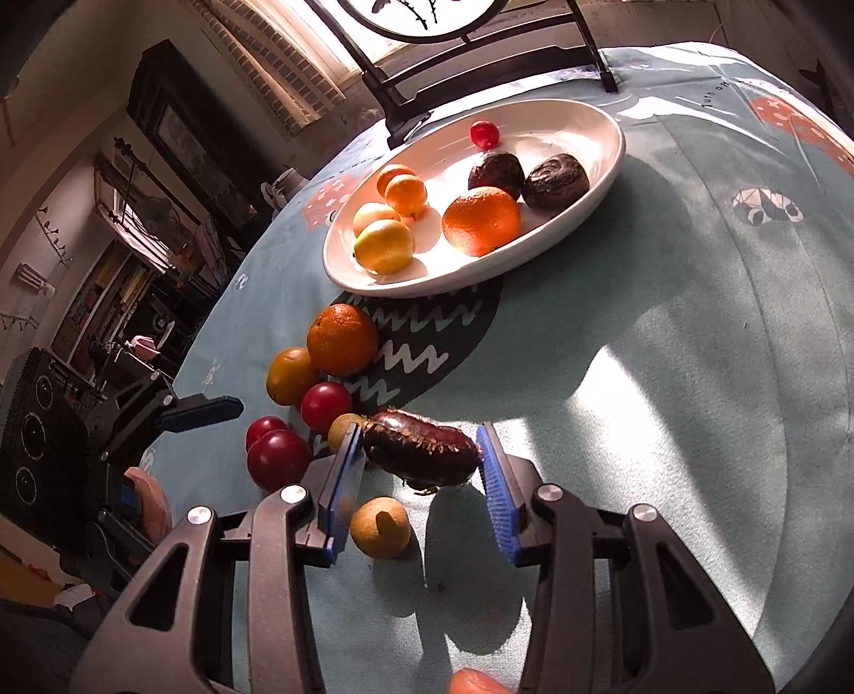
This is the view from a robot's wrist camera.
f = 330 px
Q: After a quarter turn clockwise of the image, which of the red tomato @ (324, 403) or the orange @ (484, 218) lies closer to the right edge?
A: The orange.
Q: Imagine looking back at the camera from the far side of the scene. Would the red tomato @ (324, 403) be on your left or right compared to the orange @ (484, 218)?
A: Right.
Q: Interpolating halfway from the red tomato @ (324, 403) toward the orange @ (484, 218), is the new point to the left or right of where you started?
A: Right.
